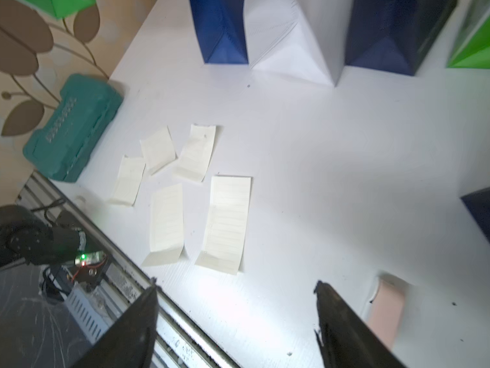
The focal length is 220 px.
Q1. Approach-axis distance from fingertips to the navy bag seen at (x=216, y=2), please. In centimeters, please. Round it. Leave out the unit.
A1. 37

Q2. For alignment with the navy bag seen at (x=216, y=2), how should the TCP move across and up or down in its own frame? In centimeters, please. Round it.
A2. left 3, then up 16

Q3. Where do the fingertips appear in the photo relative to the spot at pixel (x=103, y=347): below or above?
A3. above

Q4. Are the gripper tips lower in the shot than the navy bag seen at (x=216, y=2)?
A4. yes

